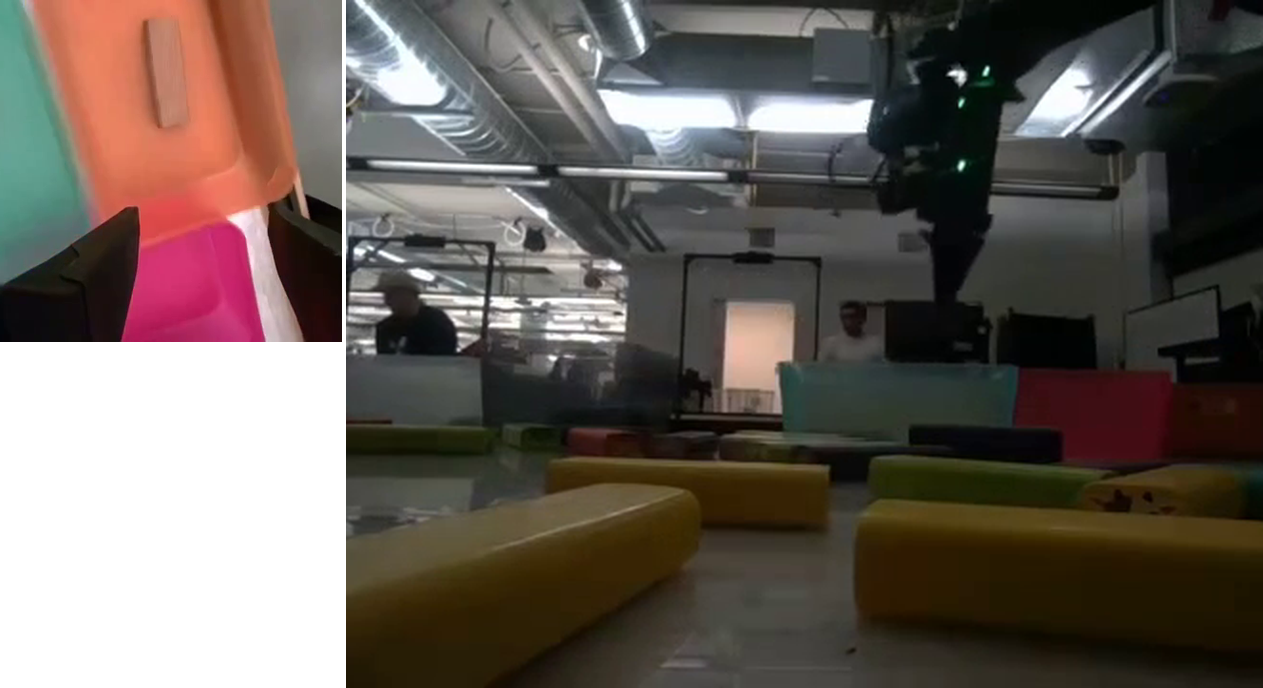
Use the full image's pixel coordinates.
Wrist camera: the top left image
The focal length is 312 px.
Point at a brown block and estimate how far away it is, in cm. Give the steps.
Location: (168, 72)
Endpoints: (159, 19), (173, 126)
Apparent size = √((173 − 159)² + (126 − 19)²) = 108 px
Real size ≈ 7.8 cm
Depth = focal length × real size ÷ apparent size = 312 × 7.8 ÷ 108 = 22.5 cm
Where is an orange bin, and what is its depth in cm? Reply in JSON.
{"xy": [200, 114], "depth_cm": 25.1}
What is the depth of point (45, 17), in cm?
21.7
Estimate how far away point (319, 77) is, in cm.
118.6
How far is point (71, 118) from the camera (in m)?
0.231
